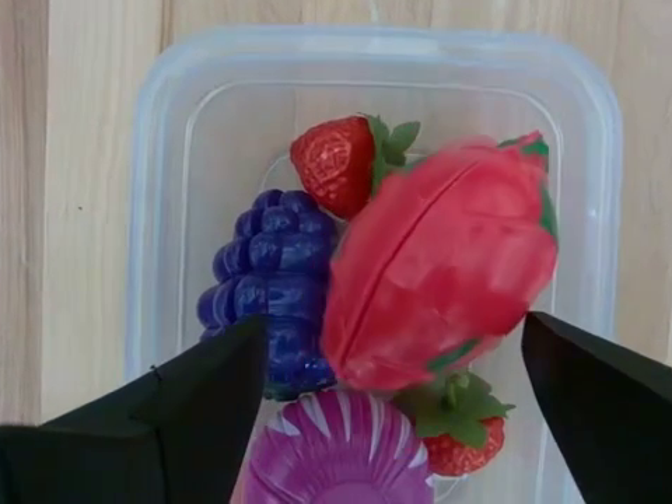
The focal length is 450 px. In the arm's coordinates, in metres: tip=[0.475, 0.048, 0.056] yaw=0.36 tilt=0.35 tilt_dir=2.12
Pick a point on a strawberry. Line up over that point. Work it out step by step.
Strawberry: at (338, 161)
Spot straight below the gripper: (394, 330)
Offset right in the image ~ -0.016 m
Offset up in the image ~ 0.046 m
Image right, in the arm's axes = (cos(yaw), sin(yaw)) = (cos(0.36), sin(0.36)) = (0.936, 0.352)
Image up, in the arm's axes = (-sin(yaw), cos(yaw)) = (-0.352, 0.936)
Move = offset right * image right + offset up * image up = -0.016 * (0.936, 0.352) + 0.046 * (-0.352, 0.936) = (-0.031, 0.037) m
Target = tip + move = (0.475, 0.048) + (-0.031, 0.037) = (0.444, 0.085) m
Length of the move = sqrt((-0.031)**2 + 0.037**2) = 0.048 m
Lined up before the move (within 0.02 m)? 0.048 >= 0.02, so no
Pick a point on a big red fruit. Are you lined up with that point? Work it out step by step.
Big red fruit: at (440, 266)
Spot straight below the gripper: (394, 330)
Offset right in the image ~ 0.010 m
Offset up in the image ~ 0.017 m
Image right, in the arm's axes = (cos(yaw), sin(yaw)) = (cos(0.36), sin(0.36)) = (0.936, 0.352)
Image up, in the arm's axes = (-sin(yaw), cos(yaw)) = (-0.352, 0.936)
Move = offset right * image right + offset up * image up = 0.010 * (0.936, 0.352) + 0.017 * (-0.352, 0.936) = (0.003, 0.019) m
Target = tip + move = (0.475, 0.048) + (0.003, 0.019) = (0.478, 0.067) m
Length of the move = sqrt(0.003**2 + 0.019**2) = 0.019 m
Lined up (within 0.02 m)? 0.019 < 0.02, so yes
